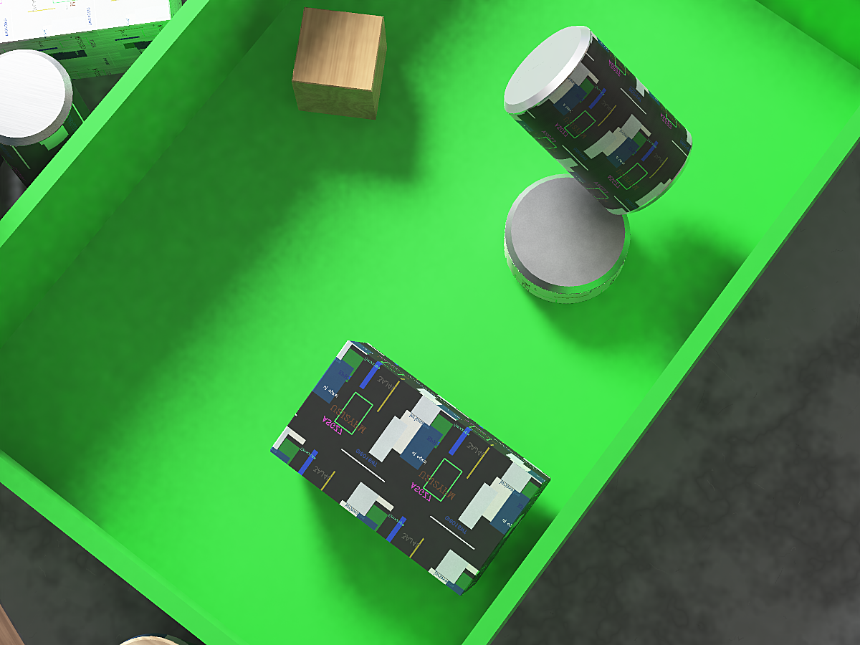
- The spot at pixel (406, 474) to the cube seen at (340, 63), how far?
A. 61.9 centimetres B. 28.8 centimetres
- B. 28.8 centimetres
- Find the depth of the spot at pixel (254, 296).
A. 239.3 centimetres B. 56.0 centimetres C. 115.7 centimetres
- C. 115.7 centimetres
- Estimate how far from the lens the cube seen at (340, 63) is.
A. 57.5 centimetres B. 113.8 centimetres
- B. 113.8 centimetres
